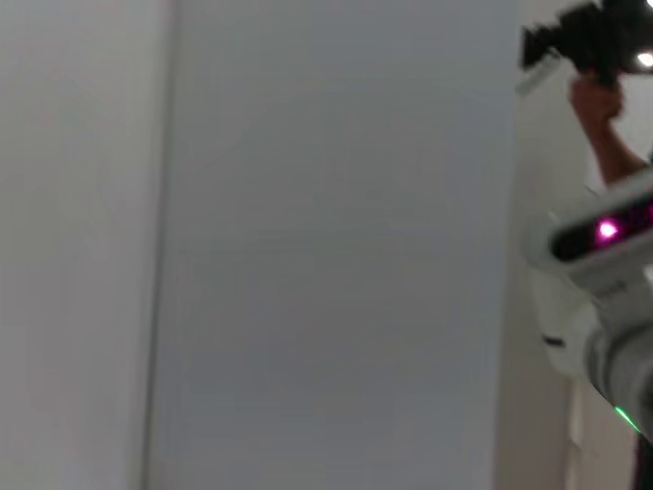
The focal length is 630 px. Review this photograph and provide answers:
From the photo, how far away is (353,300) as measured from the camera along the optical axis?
0.723m

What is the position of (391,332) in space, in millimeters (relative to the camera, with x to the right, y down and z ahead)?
(73, 99, 719)

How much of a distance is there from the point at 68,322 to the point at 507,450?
1.091 metres

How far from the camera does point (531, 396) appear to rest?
54.89 inches

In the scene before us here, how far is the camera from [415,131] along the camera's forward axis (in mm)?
712

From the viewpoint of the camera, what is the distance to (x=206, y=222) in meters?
0.744

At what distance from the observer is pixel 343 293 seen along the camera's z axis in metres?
0.724

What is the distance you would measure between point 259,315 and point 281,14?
0.347 metres

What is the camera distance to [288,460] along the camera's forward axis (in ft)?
2.409

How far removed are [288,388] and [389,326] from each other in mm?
136

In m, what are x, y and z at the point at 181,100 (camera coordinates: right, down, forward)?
(-0.170, -0.169, 0.748)

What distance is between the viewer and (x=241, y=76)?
739 millimetres

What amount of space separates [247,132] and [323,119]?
0.090 meters

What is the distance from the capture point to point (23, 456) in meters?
0.536

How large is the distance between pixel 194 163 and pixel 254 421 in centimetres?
30.9

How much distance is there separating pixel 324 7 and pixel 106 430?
0.525 meters

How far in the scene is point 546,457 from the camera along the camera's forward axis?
1.386 metres

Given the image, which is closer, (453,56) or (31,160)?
(31,160)

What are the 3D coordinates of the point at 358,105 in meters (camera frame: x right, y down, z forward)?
(0.037, -0.158, 0.720)

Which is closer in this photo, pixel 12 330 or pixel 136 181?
pixel 12 330

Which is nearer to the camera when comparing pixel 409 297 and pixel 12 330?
pixel 12 330
